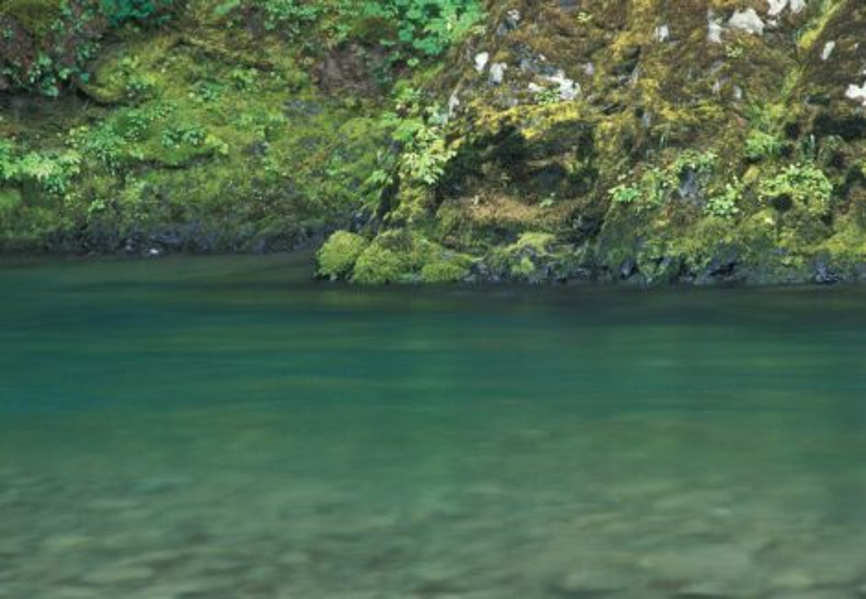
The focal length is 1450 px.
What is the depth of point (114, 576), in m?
5.617
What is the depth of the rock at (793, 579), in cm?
541.4
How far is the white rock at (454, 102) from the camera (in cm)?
2035.9
